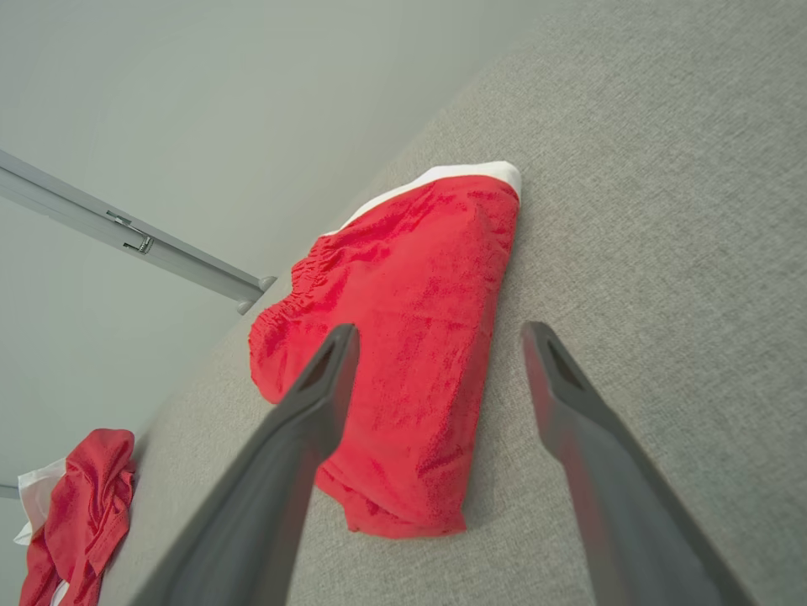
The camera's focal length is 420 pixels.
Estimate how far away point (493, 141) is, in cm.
25.5
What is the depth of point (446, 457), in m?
0.15
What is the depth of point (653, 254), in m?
0.16
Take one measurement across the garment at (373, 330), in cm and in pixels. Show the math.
Actual size ≈ 15.8 cm
Edges: (344, 509), (397, 189)
Size in pixels = √((397 - 344)² + (509 - 189)²) = 324 px
